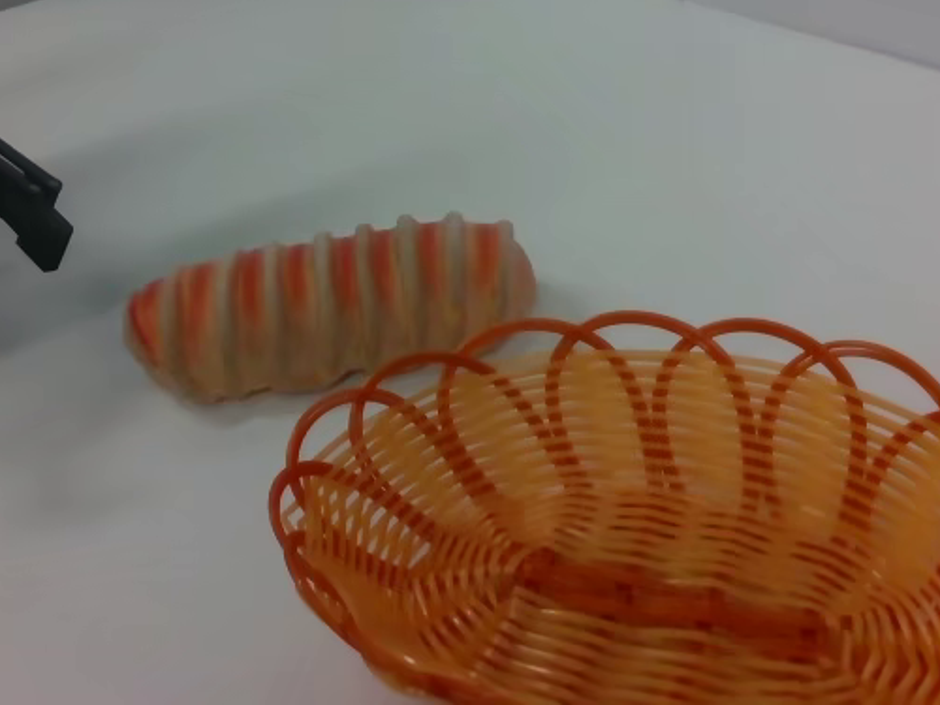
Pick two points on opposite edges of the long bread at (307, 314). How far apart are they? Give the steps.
Real size ≈ 14.9 cm
Endpoints: (132, 353), (531, 265)
Size in pixels = sqrt((531 - 132)^2 + (353 - 265)^2) = 409 px
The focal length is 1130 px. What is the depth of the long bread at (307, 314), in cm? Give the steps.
Distance = focal length * real size / size in pixels = 1130 * 14.9 / 409 = 41.2 cm
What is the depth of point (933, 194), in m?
0.466
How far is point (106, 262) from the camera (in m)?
0.531
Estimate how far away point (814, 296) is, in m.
0.418
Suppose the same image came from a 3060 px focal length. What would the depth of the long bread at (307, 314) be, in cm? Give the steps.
Distance = focal length * real size / size in pixels = 3060 * 14.9 / 409 = 111.5 cm
